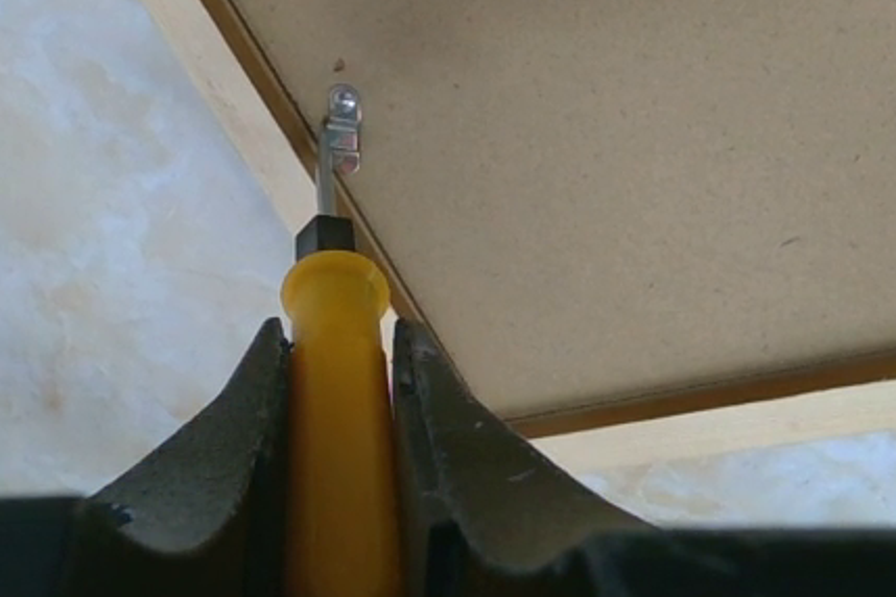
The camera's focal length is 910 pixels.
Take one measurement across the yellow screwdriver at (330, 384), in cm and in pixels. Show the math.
True size ≈ 1.3 cm
Edges: (292, 385), (389, 383)
Apparent size = √((389 − 292)² + (385 − 383)²) = 97 px
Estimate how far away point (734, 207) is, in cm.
19.4
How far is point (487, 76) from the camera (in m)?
0.197
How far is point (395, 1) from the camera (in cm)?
19.5
